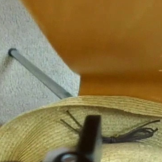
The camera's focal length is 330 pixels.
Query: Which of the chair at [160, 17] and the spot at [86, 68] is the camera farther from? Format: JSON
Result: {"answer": "spot at [86, 68]"}
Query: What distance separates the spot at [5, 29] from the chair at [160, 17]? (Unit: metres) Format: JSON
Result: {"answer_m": 0.657}
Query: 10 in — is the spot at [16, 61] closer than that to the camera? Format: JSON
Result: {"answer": false}
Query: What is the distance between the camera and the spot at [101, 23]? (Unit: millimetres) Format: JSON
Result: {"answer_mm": 169}
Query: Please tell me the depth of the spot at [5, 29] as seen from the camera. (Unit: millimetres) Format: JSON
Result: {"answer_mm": 779}
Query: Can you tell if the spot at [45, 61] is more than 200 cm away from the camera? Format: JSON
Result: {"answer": false}
